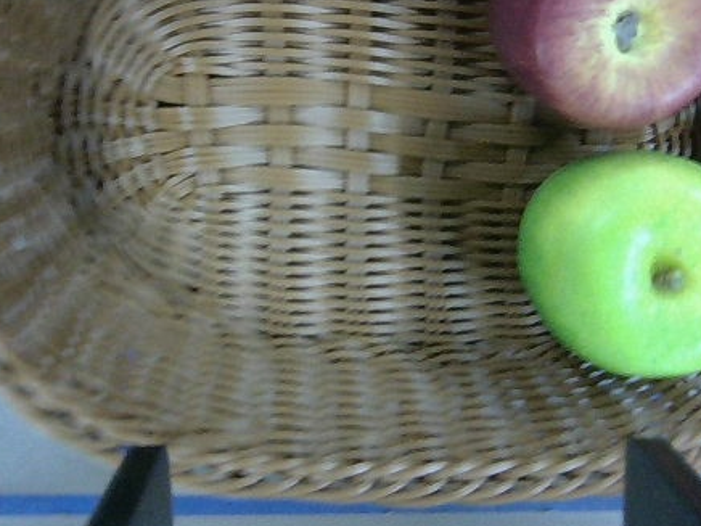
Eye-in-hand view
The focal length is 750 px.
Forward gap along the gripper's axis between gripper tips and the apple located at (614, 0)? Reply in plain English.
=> 7.7 cm along the approach axis.
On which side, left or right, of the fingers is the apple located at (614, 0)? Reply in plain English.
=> That's right.
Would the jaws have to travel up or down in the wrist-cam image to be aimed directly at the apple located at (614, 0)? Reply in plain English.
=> Move up in the image.
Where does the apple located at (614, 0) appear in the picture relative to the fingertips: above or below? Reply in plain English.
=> In the picture, the apple located at (614, 0) is above the fingertips.
